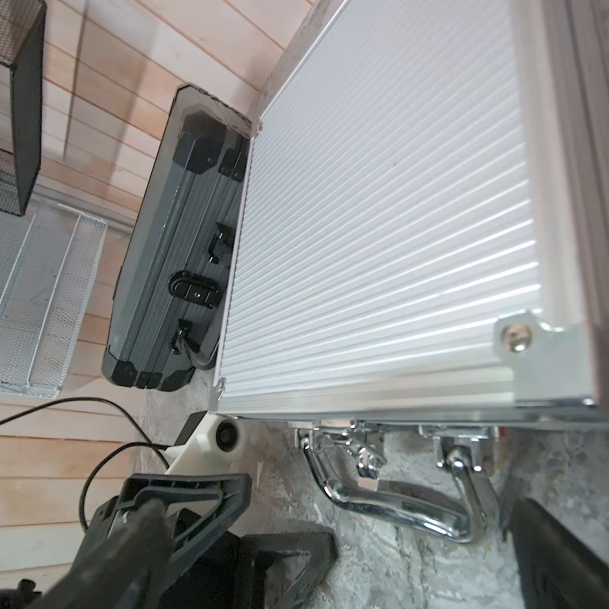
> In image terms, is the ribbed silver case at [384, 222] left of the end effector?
Nope
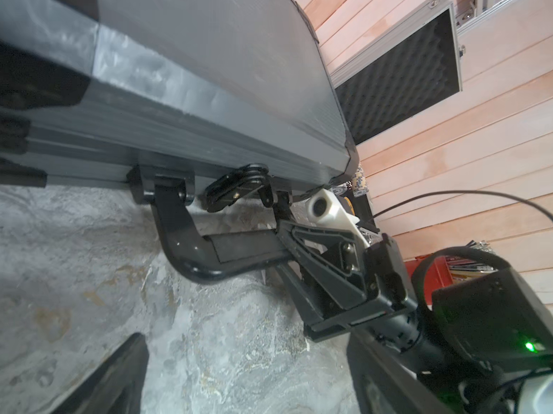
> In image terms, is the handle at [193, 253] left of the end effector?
Yep
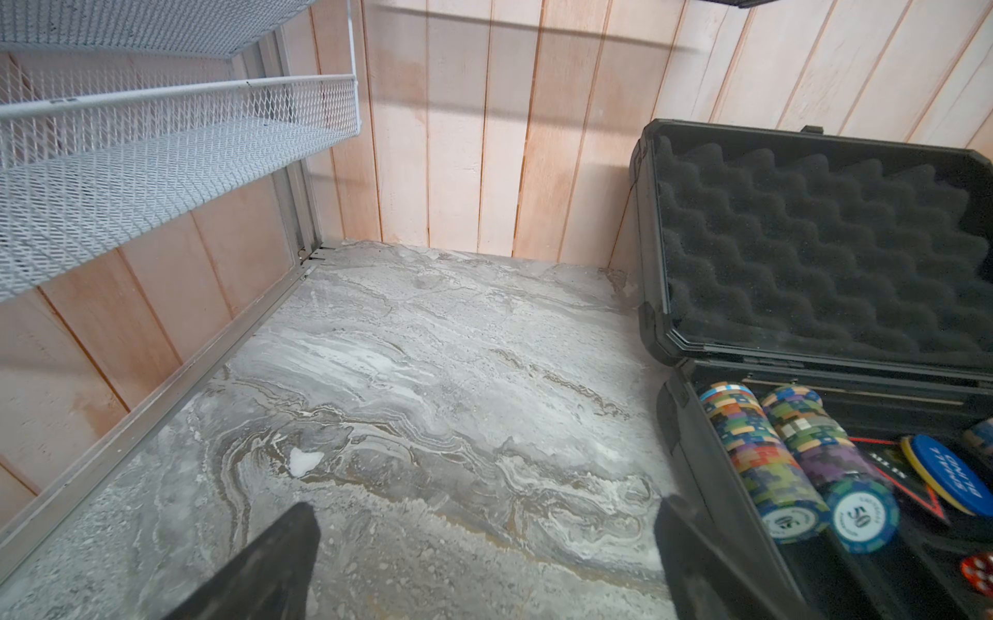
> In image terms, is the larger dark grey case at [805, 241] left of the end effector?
Nope
